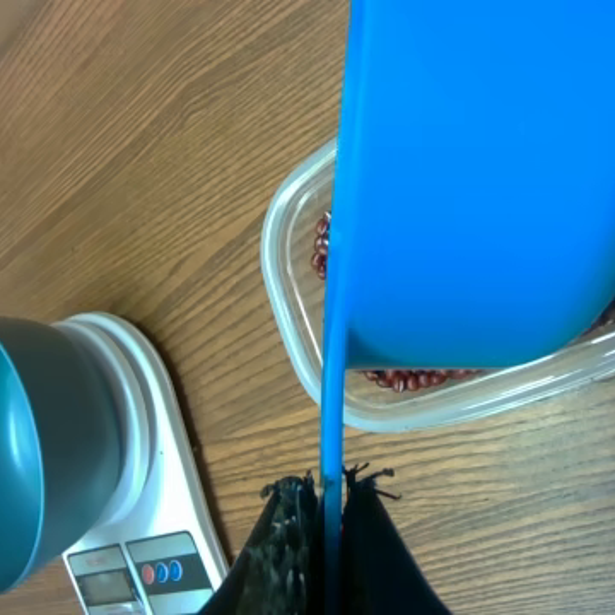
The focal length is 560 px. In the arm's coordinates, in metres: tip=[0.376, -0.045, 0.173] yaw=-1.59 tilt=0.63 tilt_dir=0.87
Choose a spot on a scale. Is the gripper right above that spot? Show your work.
Scale: at (146, 562)
Going straight down, the gripper lands at: (502, 394)
Offset right in the picture ≈ -0.246 m
Offset up in the picture ≈ -0.150 m
Picture right, in the arm's axes = (cos(yaw), sin(yaw)) = (cos(-1.59), sin(-1.59)) = (-0.019, -1.000)
Picture up, in the arm's axes = (-sin(yaw), cos(yaw)) = (1.000, -0.019)
Move = offset right × picture right + offset up × picture up = -0.246 × (-0.019, -1.000) + (-0.150) × (1.000, -0.019) = (-0.145, 0.249) m
New position = tip + move = (0.376, -0.045) + (-0.145, 0.249) = (0.231, 0.204) m
Distance to move = √((-0.145)² + 0.249²) = 0.288 m
Lined up (within 0.02 m)? 0.288 ≥ 0.02, so no
